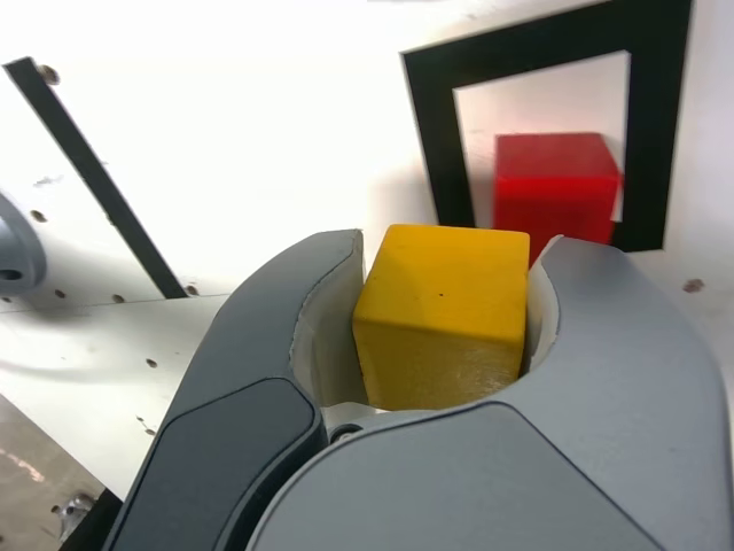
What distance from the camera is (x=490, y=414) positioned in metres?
0.061

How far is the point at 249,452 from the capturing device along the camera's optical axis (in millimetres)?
64

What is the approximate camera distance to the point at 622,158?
0.180 meters

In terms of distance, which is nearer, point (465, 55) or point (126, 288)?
point (465, 55)

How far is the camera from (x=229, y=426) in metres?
0.068

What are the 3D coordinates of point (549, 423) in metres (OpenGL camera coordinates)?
(0.025, -0.019, -0.059)

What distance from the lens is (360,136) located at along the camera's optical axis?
0.198 metres

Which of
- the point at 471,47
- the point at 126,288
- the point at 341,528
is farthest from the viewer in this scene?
the point at 126,288

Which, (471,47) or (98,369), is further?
(98,369)

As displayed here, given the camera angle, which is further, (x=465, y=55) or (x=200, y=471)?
(x=465, y=55)

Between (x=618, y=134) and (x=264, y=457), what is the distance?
0.179m

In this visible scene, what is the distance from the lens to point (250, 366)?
7.8cm

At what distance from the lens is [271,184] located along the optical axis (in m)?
0.224

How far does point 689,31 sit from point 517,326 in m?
0.132

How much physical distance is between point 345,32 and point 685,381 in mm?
165

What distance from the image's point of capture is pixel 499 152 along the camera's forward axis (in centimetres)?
17.3

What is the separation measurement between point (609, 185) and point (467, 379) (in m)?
0.089

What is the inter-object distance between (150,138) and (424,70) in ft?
0.459

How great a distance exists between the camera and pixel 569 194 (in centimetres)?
15.2

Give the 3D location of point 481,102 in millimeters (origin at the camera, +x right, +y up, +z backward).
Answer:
(47, 69, -179)

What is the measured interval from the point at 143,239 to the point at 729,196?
0.966ft

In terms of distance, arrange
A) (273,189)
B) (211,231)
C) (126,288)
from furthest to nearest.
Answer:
(126,288) → (211,231) → (273,189)

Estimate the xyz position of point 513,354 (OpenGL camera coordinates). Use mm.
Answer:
(33, -17, -98)
